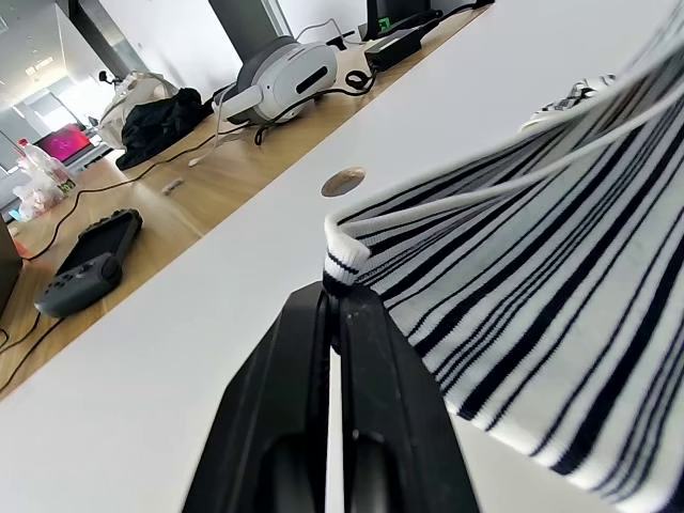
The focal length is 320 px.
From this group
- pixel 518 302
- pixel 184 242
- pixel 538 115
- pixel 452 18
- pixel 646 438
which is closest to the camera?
pixel 646 438

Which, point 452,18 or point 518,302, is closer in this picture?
point 518,302

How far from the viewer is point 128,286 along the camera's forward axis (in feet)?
1.35

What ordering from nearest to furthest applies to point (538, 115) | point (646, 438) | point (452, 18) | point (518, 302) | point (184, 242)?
1. point (646, 438)
2. point (518, 302)
3. point (538, 115)
4. point (184, 242)
5. point (452, 18)

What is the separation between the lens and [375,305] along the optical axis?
3.08 inches

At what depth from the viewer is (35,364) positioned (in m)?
0.36

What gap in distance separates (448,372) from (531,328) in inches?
1.58

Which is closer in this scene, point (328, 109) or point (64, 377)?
point (64, 377)

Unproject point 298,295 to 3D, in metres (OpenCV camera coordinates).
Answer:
(-0.012, 0.006, 0.083)

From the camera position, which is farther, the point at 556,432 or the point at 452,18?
the point at 452,18

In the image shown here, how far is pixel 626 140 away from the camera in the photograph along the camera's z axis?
180 millimetres

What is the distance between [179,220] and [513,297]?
519 millimetres

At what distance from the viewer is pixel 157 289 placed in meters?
0.36

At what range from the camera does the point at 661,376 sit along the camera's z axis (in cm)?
11.1

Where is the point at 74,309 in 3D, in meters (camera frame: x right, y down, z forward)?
(-0.336, 0.044, 0.404)

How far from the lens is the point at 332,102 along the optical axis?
604 mm

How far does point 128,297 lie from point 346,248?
392 millimetres

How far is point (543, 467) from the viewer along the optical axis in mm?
105

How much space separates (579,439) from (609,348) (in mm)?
38

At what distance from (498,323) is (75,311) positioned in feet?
1.60

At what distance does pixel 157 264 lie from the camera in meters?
0.44

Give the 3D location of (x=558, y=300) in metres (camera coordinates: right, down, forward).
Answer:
(0.094, 0.012, 0.141)

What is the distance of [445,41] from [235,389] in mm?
696
